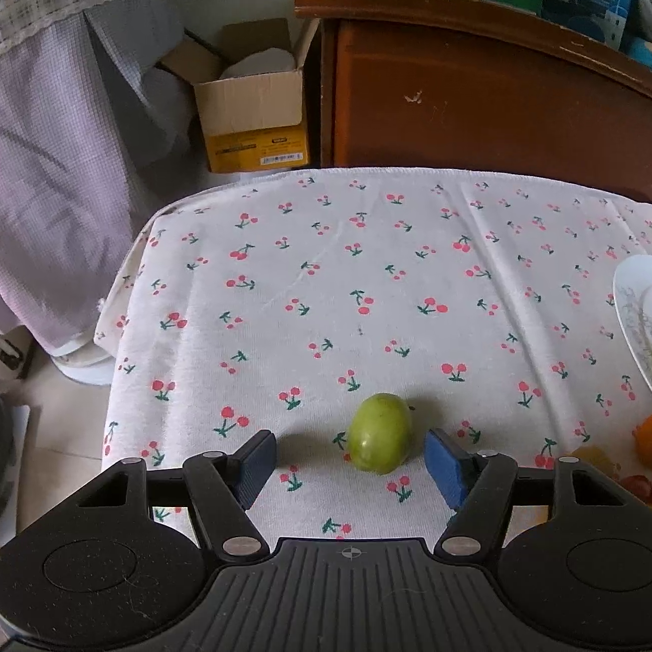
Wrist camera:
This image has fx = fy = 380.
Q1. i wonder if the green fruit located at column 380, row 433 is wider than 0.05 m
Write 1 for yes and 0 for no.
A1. 0

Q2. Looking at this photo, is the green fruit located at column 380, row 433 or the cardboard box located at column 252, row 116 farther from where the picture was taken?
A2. The cardboard box

